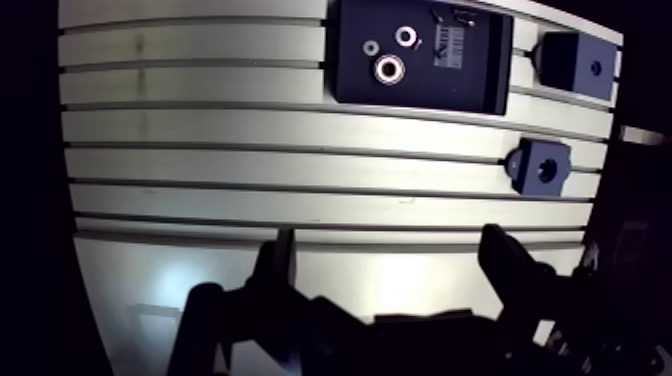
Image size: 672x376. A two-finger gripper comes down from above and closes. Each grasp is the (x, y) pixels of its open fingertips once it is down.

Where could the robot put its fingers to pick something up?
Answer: [[580, 99], [583, 32]]

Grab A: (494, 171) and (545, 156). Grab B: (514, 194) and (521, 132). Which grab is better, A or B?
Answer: B

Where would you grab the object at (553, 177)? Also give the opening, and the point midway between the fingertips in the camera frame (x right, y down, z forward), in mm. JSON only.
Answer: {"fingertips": [[514, 193], [527, 132]], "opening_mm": 87, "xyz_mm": [272, -38, 473]}

